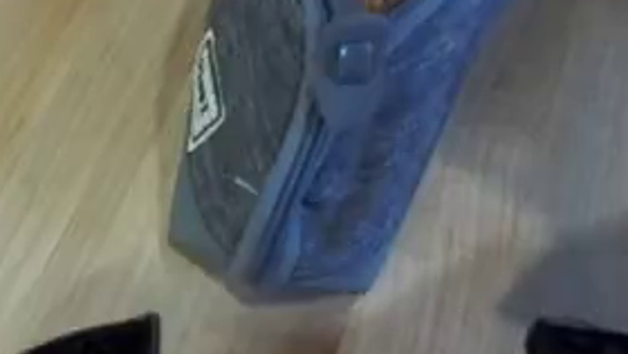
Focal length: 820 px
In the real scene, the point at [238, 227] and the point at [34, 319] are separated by 79 mm, point to point.
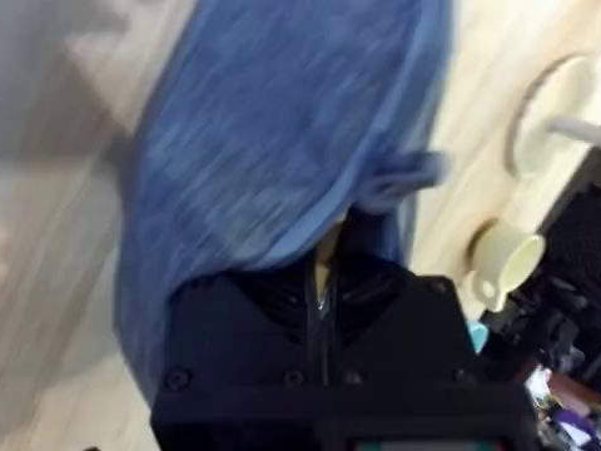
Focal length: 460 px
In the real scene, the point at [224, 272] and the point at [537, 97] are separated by 281 mm, point to point.
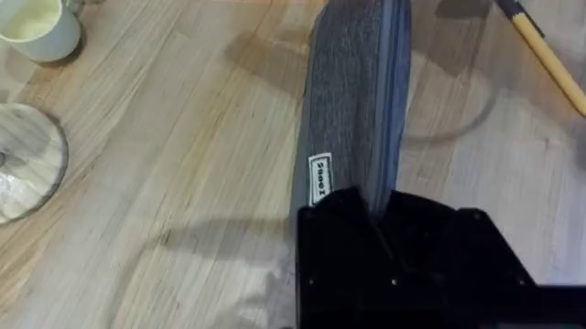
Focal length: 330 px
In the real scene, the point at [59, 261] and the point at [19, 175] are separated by 75 mm, point to point.
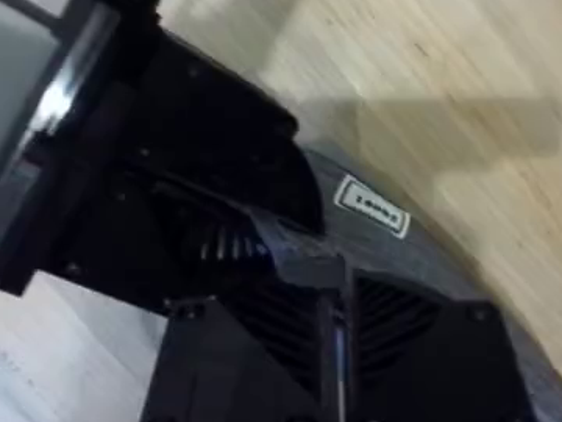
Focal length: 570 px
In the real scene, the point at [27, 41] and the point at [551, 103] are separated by 258 mm, point to point.
